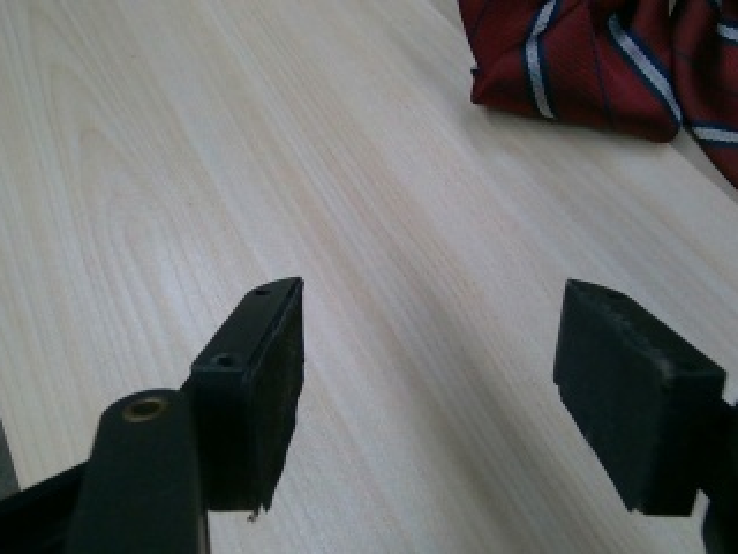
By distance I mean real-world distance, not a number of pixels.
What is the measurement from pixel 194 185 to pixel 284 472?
4.33 inches

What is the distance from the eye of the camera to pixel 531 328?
0.502ft

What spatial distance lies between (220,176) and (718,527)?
0.179 meters

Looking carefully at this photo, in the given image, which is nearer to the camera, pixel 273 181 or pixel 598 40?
pixel 598 40

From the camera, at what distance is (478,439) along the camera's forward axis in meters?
0.147

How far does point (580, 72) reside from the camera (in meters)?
0.151

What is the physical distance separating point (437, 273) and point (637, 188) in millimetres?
70

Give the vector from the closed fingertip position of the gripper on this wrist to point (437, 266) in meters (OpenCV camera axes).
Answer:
(0.011, -0.010, 0.053)

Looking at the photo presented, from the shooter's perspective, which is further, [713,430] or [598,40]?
[598,40]

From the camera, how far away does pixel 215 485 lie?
0.235 ft

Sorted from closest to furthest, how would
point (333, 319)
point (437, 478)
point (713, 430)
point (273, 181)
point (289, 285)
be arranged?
point (713, 430) → point (289, 285) → point (437, 478) → point (333, 319) → point (273, 181)

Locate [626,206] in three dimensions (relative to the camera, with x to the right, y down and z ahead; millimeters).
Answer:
(83, -23, 158)

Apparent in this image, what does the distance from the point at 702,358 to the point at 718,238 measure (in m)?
0.104

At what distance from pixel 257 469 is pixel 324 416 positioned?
8.8 cm

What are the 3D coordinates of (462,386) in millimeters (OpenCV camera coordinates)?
(29, 33, 152)

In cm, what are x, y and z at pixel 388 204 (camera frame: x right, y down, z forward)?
(0.7, -2.5, 17.5)

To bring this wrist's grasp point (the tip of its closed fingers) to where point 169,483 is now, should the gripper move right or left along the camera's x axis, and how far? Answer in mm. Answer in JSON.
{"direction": "left", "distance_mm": 33}

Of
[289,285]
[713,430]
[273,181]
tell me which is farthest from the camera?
[273,181]

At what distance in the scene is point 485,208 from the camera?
16.8 centimetres

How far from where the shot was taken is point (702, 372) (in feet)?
0.214

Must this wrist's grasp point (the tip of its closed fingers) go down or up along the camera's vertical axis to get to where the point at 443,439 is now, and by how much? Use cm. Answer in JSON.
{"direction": "down", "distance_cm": 4.2}

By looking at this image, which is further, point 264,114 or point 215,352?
point 264,114

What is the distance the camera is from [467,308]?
0.522 feet

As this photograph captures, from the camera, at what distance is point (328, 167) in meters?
0.184

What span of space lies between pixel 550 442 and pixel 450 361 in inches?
1.43

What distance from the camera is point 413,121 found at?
183 millimetres

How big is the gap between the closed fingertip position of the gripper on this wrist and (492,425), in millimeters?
57
